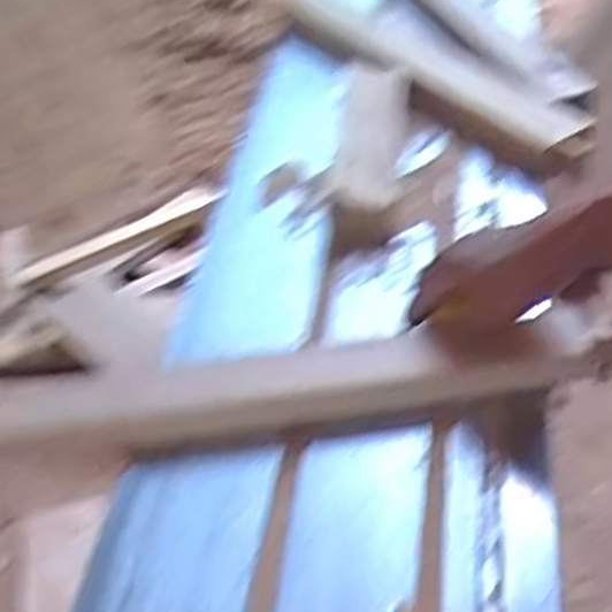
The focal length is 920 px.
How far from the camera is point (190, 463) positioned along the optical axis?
665mm

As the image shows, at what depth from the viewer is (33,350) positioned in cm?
184.6

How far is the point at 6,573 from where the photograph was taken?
1.553 meters

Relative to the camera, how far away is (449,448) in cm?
64.9

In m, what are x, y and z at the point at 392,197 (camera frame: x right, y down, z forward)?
(0.081, -0.100, 0.858)

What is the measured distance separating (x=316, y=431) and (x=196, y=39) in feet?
5.226

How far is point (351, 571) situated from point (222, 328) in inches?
10.98

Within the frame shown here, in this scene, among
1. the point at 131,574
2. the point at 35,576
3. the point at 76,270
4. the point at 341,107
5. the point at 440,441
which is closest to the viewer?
the point at 131,574

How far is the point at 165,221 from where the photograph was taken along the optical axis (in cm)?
205.6

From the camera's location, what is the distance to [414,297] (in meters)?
0.744

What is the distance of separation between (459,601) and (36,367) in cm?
145.7

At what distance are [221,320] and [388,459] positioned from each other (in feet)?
0.712

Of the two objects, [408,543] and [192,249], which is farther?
[192,249]

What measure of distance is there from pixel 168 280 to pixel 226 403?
129.4 centimetres

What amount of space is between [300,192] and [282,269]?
105 millimetres

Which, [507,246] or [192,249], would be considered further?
[192,249]

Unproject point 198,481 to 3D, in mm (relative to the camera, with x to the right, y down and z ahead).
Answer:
(-76, 125, 653)

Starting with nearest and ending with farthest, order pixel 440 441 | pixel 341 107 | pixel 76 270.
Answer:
pixel 440 441 < pixel 341 107 < pixel 76 270

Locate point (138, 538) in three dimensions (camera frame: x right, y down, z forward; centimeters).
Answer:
(-11.2, 15.7, 61.7)

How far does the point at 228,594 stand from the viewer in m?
0.580

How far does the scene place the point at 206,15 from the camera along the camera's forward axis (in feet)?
6.719

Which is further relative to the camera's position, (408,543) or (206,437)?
(206,437)

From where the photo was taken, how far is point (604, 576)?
1.486 metres
